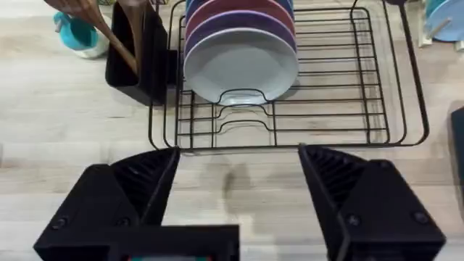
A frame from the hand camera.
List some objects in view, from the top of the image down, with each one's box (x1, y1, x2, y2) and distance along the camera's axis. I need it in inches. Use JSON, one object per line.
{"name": "black wire dish rack", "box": [162, 0, 429, 151], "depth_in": 19.0}
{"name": "black utensil holder", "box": [105, 3, 169, 106], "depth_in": 16.0}
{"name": "purple plate", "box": [184, 10, 297, 57], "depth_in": 13.4}
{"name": "teal cup", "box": [54, 12, 99, 51], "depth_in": 18.0}
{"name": "white plate", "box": [183, 28, 299, 105], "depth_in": 16.3}

